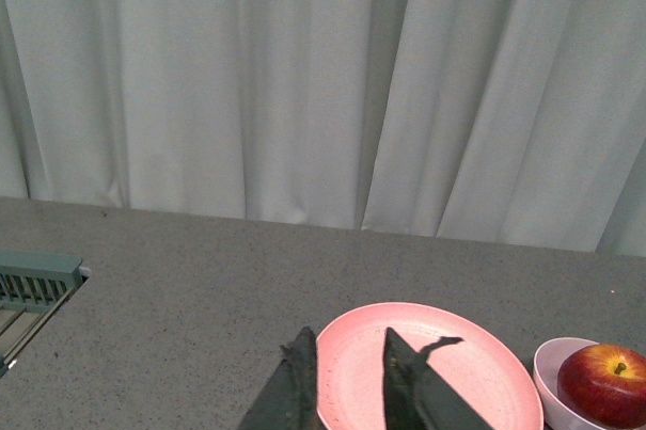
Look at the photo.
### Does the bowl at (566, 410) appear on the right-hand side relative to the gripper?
yes

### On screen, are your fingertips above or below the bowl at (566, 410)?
In the picture, the fingertips are above the bowl at (566, 410).

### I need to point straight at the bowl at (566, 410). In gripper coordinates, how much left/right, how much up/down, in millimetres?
It's 228 mm right and 240 mm down in the gripper's frame.

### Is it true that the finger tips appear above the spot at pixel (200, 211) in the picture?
No.

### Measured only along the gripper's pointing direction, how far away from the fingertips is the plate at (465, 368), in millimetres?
269 mm along the approach axis.

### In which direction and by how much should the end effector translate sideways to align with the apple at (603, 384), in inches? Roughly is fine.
From here, 10 in right.

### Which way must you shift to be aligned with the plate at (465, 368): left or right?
Right, no doubt.

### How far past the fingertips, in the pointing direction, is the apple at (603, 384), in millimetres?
Roughly 195 mm ahead of the tips.

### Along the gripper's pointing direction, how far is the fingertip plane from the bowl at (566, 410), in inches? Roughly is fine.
Something like 7 in.

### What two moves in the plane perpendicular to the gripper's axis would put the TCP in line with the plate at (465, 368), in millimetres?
Shift 169 mm right and 270 mm down.

